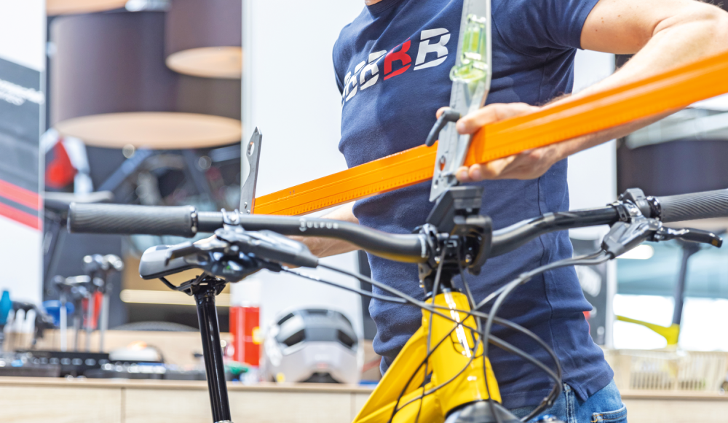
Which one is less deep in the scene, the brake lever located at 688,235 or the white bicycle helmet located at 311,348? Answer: the brake lever
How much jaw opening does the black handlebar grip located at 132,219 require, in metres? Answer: about 0.026 m
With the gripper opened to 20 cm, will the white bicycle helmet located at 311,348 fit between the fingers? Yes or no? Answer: no
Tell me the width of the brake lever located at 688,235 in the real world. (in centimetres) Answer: about 1.5 cm
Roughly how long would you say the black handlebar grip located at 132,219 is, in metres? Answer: about 0.123 m
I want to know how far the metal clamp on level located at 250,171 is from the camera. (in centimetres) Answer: about 133.0 cm
